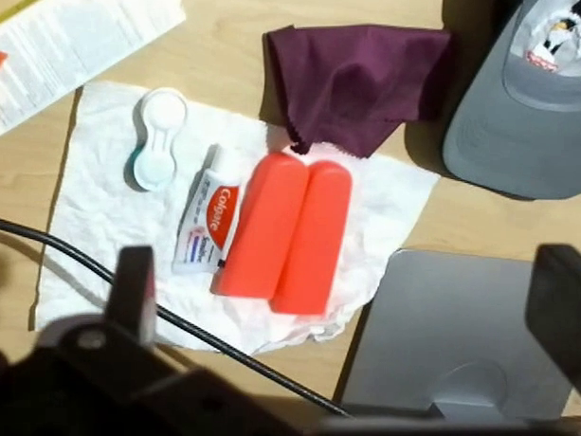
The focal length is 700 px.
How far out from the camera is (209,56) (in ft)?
1.437

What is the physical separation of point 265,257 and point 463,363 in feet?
0.773

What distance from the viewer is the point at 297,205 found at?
0.486 metres

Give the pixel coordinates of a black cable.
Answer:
[32, 234]

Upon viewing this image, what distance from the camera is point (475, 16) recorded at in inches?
19.75

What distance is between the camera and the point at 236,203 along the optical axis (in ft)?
1.528

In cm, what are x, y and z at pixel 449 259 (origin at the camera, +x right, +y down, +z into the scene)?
(12.6, 3.3, 57.4)

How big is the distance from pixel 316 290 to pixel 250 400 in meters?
0.425

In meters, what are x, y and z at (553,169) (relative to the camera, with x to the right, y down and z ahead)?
(0.198, -0.038, 0.554)

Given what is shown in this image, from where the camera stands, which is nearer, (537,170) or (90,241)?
(90,241)

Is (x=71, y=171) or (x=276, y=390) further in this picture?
(x=276, y=390)

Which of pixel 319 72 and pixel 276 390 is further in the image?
pixel 276 390

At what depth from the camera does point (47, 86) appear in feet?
1.224

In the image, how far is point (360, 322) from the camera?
22.52 inches

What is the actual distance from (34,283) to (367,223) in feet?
0.805

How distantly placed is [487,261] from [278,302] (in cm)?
18.7

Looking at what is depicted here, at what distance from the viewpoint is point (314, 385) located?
58.0cm

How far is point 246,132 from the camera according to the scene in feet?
1.524
